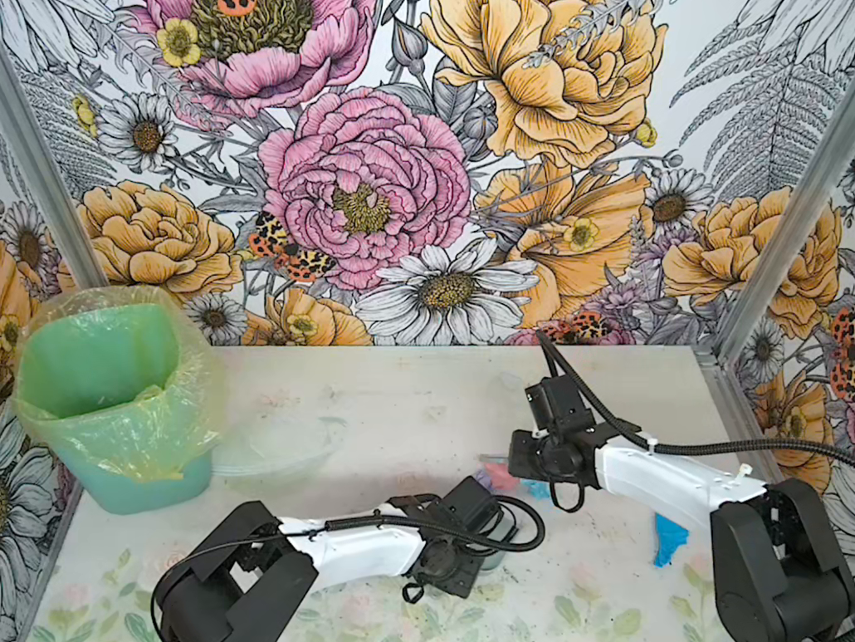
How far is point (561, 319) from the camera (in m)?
1.226
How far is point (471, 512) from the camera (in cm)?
74.8
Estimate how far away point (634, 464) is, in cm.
64.7
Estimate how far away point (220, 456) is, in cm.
106.6
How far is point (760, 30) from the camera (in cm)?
84.6
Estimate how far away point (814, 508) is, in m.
0.523
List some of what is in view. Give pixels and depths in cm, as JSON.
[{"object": "green bin with bag", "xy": [125, 384], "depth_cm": 100.0}]
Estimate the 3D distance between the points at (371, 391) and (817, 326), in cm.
75.2
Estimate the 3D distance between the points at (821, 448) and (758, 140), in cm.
64.8
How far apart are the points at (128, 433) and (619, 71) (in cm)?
82.5
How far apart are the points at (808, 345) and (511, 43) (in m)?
0.684
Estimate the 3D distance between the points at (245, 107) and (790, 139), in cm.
81.7
